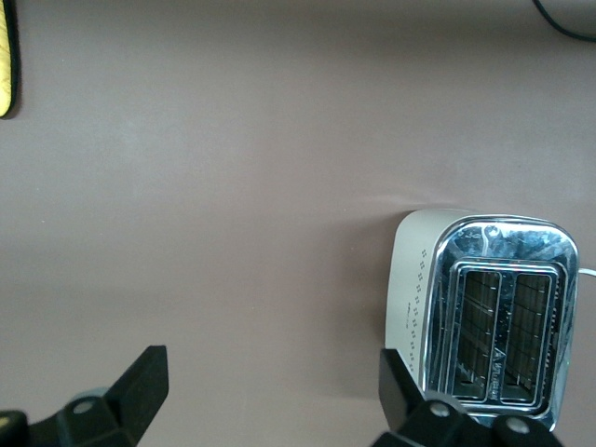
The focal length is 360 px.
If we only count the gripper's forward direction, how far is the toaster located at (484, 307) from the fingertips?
about 0.212 m
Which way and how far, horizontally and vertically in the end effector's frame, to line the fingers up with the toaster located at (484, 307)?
right by 0.210 m, then down by 0.054 m
